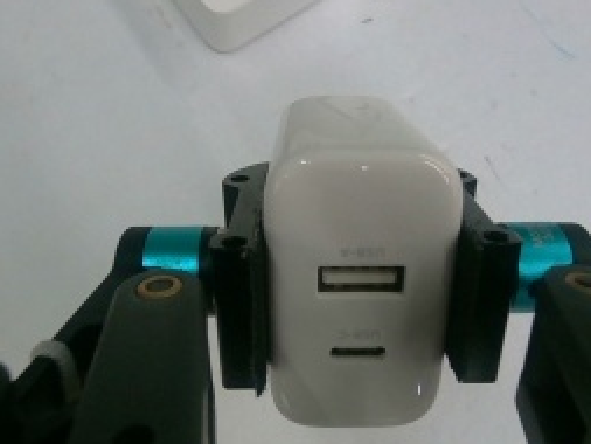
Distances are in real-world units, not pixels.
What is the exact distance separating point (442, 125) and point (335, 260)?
6.48 inches

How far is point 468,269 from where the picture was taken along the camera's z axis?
0.278ft

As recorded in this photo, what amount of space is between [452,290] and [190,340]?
4.9 cm

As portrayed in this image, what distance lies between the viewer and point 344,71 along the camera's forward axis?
0.23m

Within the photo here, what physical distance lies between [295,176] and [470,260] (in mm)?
32

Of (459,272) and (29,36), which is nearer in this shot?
(459,272)

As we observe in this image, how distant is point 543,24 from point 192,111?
17.5 cm

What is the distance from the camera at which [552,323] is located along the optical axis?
7.1 centimetres

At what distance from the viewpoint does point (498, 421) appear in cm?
20.6

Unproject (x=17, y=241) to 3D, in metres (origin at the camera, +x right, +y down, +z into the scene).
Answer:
(-0.110, 0.008, 0.201)

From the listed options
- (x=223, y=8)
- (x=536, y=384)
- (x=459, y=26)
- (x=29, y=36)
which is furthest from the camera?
(x=459, y=26)

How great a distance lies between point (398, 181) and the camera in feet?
0.27

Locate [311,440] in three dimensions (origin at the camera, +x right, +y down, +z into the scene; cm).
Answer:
(0.7, 8.6, 19.8)

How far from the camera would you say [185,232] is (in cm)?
9.4

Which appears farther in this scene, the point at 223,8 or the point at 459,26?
the point at 459,26

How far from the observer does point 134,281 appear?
7.8cm

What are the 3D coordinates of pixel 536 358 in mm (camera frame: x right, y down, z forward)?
(37, 21, 76)

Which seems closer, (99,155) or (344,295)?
(344,295)

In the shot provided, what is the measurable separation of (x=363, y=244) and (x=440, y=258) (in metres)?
0.01

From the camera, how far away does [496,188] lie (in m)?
0.23

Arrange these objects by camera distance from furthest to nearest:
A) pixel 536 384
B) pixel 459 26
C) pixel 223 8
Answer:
pixel 459 26
pixel 223 8
pixel 536 384

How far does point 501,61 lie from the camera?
0.790 feet
